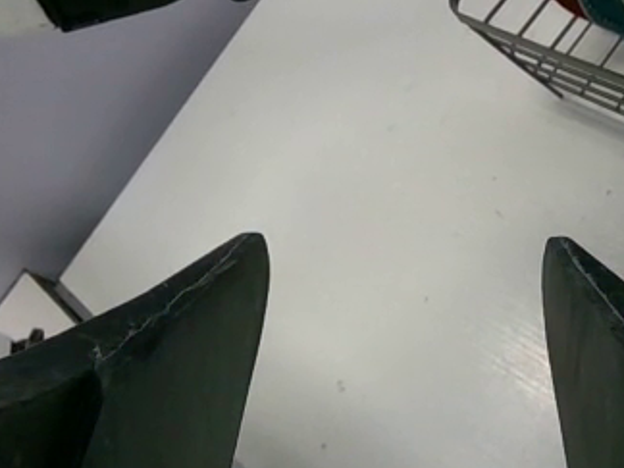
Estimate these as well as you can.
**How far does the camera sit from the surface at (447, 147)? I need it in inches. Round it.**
It's roughly 22 inches from the lens.

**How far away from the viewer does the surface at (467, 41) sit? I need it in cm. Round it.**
Looks like 60 centimetres.

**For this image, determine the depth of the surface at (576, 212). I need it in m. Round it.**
Somewhere near 0.47 metres.

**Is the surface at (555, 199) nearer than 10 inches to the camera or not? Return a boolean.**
false

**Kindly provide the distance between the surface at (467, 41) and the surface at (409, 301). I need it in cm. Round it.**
approx 23 centimetres

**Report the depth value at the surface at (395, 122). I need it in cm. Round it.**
61 centimetres, roughly.

